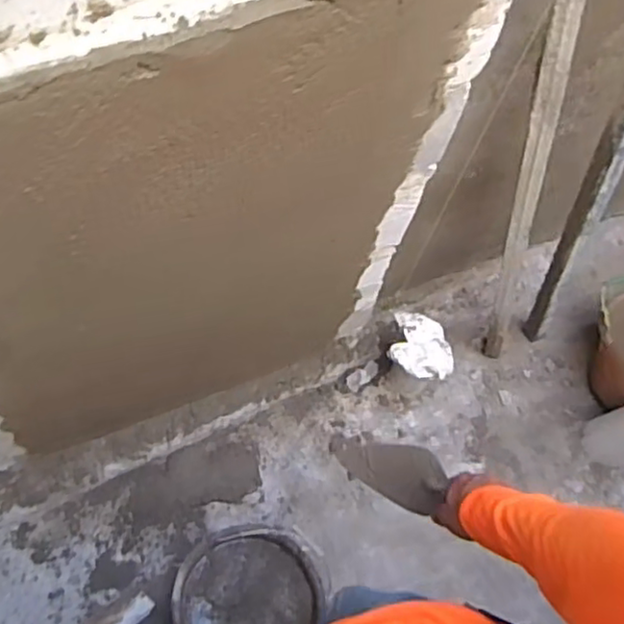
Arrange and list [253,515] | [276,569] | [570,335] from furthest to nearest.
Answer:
[570,335] → [253,515] → [276,569]

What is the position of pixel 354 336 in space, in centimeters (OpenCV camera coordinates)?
(8.3, 5.8, 158.2)

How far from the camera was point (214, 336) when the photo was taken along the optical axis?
131.7cm

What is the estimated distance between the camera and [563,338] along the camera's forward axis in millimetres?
1700

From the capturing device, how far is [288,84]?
2.272ft

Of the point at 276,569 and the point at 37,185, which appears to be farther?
the point at 276,569

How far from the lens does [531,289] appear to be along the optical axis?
69.81 inches

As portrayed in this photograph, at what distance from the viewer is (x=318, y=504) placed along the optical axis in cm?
150.0

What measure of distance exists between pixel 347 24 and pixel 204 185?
0.819 ft

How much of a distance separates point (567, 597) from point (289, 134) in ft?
1.777

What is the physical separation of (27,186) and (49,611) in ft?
3.420

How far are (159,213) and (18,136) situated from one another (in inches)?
10.40

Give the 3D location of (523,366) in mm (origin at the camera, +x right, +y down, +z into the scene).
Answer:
(489, 131, 1684)

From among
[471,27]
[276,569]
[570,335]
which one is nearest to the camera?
[471,27]

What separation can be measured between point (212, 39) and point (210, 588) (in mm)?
1016

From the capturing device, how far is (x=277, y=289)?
4.083ft

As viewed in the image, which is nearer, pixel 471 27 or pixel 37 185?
pixel 37 185

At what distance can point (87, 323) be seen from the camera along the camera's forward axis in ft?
3.398

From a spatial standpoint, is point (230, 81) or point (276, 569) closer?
point (230, 81)

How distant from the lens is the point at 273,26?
0.610 metres

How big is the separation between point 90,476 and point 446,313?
0.971 m

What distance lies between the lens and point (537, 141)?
3.384ft

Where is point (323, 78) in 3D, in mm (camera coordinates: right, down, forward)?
(5, -256, 709)
